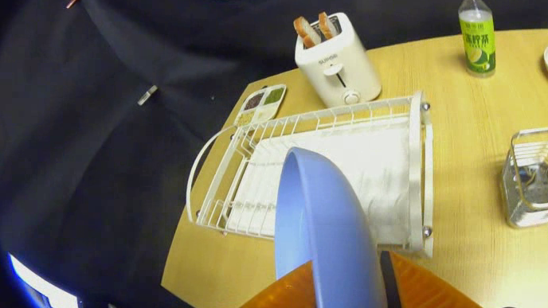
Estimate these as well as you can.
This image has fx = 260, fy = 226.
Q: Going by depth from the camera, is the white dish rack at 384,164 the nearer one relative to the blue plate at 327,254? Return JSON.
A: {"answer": false}
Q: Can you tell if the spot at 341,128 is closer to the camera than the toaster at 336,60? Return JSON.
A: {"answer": false}
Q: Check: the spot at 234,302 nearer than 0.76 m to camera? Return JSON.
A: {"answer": true}
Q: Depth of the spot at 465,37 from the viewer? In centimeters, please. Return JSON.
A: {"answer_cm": 33.4}
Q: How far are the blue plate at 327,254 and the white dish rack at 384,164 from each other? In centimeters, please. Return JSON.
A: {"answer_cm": 33.7}
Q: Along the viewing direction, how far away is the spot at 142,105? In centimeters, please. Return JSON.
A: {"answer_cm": 98.0}
